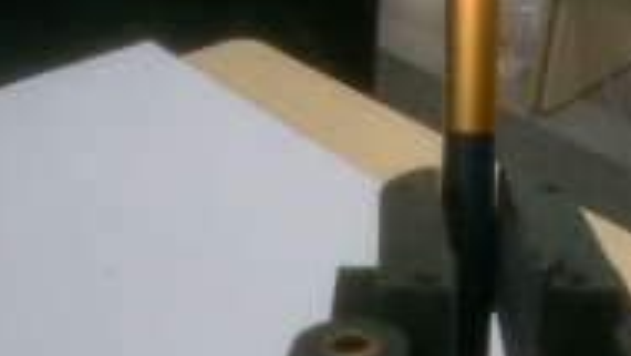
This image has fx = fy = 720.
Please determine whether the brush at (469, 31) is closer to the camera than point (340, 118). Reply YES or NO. YES
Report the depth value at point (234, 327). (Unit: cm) around 36.2 centimeters
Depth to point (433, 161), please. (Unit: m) around 0.511 meters
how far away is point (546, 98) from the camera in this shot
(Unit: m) around 1.759 meters
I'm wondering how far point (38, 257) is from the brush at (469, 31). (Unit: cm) around 37.1 centimeters
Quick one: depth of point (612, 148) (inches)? around 66.8 inches
